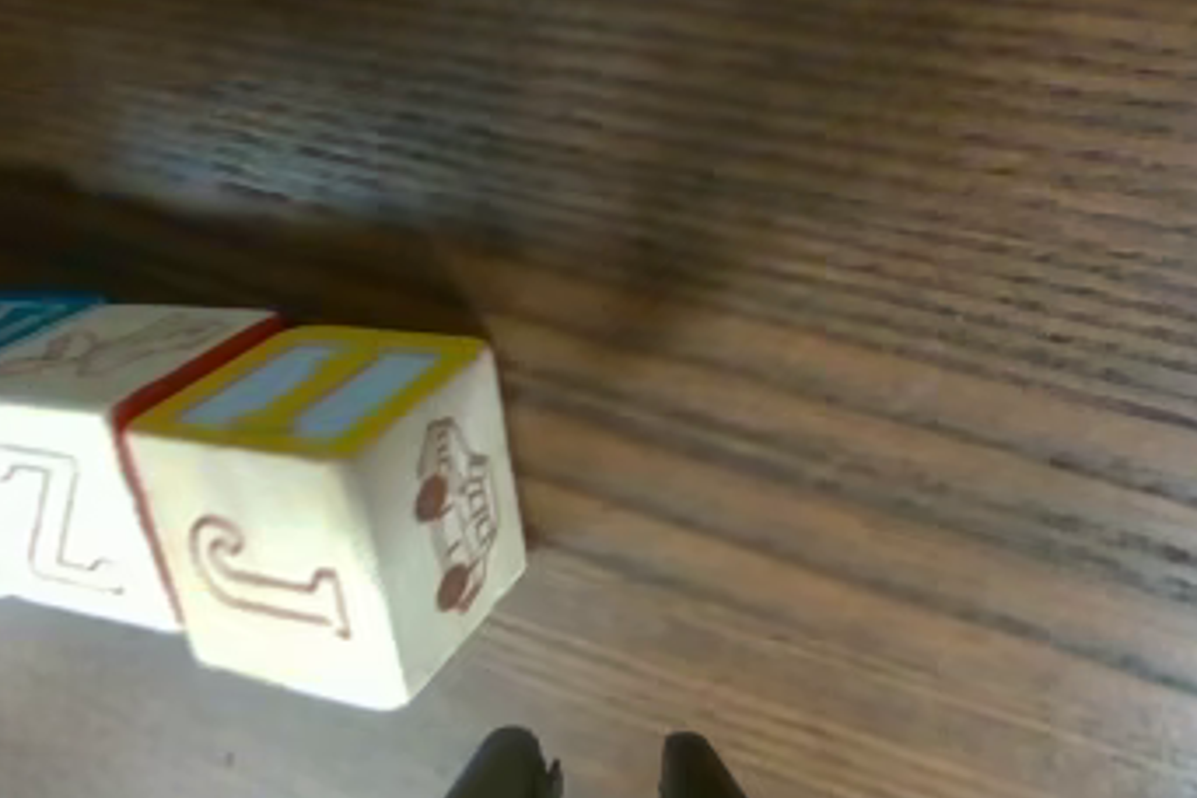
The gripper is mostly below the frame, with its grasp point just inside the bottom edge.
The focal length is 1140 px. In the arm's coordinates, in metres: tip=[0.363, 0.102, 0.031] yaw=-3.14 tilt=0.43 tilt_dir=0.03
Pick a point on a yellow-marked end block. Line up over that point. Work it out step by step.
Yellow-marked end block: at (327, 386)
Spot straight below the gripper: (743, 540)
Error right in the picture ≈ -0.043 m
Error up in the picture ≈ 0.017 m
Picture right, in the arm's axes = (cos(yaw), sin(yaw)) = (cos(-3.14), sin(-3.14)) = (-1.000, -0.002)
Picture up, in the arm's axes = (-sin(yaw), cos(yaw)) = (0.002, -1.000)
Move = error right × picture right + error up × picture up = -0.043 × (-1.000, -0.002) + 0.017 × (0.002, -1.000) = (0.043, -0.017) m
Target = tip + move = (0.363, 0.102) + (0.043, -0.017) = (0.406, 0.085) m
Distance to move = √(0.043² + (-0.017)²) = 0.046 m
Lined up already (within 0.02 m)? 0.046 ≥ 0.02, so no
